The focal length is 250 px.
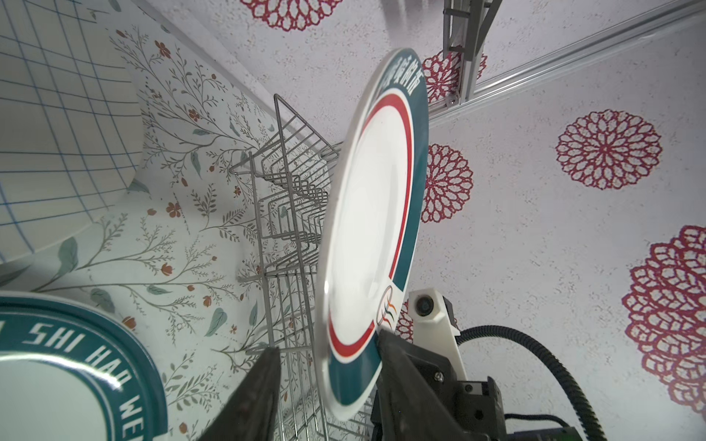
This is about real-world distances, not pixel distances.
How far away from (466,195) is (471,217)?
55 mm

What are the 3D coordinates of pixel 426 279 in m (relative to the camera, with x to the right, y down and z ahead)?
(0.244, 0.153, 0.663)

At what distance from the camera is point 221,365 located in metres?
0.274

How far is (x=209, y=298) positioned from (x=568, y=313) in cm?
70.5

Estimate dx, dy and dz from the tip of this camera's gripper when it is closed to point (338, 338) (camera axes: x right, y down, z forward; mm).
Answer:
(1, 4, 25)

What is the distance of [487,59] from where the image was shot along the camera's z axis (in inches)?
21.38

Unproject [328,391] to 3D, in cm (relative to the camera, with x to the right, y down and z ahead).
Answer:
(-0.3, 6.1, 9.4)

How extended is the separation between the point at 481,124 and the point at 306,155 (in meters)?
0.464

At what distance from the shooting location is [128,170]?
0.731ft

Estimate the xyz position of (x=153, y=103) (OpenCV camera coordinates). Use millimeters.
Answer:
(-205, -121, 277)

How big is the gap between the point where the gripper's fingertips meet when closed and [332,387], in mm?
12

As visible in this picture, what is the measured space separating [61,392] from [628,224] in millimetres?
860

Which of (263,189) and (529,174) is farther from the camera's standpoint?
(529,174)

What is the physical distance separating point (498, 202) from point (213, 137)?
637 millimetres

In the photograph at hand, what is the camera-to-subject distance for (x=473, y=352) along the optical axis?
1.960 ft

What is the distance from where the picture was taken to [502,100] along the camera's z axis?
62.9cm

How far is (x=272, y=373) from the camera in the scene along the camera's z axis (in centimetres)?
7.3

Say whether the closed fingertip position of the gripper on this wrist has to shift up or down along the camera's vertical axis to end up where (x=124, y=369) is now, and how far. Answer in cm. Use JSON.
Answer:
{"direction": "down", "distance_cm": 5.0}

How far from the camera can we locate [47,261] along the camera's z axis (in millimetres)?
172

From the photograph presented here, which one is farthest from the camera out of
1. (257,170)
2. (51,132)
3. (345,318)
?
(257,170)

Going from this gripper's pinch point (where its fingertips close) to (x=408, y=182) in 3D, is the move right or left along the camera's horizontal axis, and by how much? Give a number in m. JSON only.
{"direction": "right", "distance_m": 0.055}

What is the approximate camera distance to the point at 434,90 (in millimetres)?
625

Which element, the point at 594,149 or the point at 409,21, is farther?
the point at 594,149

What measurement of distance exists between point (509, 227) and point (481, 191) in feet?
0.339

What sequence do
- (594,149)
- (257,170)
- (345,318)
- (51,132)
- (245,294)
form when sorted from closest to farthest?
1. (345,318)
2. (51,132)
3. (245,294)
4. (257,170)
5. (594,149)

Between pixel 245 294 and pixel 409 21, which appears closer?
pixel 245 294

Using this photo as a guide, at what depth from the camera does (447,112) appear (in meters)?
0.666
